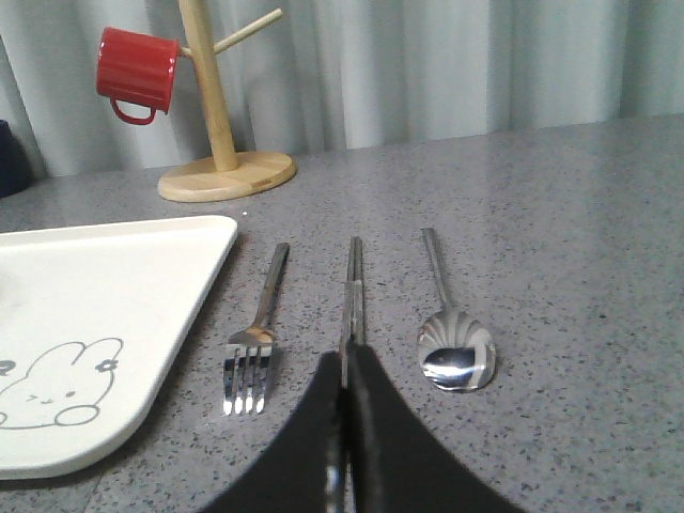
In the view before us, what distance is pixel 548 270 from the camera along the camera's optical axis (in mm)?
330

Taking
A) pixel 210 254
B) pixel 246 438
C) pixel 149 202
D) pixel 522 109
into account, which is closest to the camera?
pixel 246 438

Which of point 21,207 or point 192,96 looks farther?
point 192,96

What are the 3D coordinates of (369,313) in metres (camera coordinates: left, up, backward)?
(-0.018, -0.041, -0.308)

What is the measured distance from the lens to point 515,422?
21.9 cm

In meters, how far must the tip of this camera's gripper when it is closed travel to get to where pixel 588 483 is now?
0.125

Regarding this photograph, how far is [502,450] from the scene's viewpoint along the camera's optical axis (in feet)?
0.680

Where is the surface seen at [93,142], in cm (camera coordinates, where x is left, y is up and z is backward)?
(31.5, 13.1, -68.2)

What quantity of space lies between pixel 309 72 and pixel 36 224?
341mm

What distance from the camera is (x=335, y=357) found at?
0.361 ft

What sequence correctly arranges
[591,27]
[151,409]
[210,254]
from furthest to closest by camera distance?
[591,27] → [210,254] → [151,409]

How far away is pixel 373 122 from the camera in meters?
0.643

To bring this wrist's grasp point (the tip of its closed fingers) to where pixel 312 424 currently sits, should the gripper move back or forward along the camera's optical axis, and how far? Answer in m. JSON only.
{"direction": "back", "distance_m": 0.034}

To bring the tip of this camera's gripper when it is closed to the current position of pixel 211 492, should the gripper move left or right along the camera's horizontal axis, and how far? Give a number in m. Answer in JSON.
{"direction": "left", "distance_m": 0.052}

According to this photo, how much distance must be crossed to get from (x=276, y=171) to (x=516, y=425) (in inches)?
15.58

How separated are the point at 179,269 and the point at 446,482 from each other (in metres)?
0.345

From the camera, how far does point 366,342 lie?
0.282m

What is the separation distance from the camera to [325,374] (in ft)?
0.327

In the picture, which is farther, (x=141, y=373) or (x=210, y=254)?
(x=210, y=254)

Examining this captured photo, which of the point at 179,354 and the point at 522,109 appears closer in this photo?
the point at 179,354

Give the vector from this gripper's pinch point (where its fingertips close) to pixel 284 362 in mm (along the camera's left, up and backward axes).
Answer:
(31, -30, -156)

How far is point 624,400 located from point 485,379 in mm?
56

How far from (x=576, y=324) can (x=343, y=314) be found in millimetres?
125

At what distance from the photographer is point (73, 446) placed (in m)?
0.231

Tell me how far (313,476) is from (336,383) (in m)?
0.027

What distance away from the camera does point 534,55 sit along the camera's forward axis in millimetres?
620

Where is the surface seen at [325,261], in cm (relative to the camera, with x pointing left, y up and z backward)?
(0.9, -1.2, -37.5)
